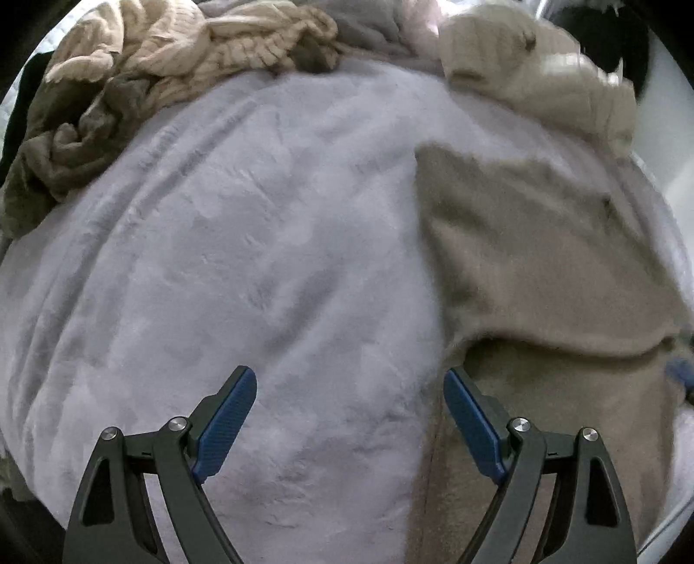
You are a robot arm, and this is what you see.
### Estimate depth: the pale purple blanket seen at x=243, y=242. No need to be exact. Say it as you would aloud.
Seventeen centimetres.

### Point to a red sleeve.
Red sleeve not visible.

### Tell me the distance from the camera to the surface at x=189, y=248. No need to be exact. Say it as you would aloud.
Sixteen centimetres.

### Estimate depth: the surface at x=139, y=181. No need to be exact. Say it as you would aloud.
Eighteen centimetres.

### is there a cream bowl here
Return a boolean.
False

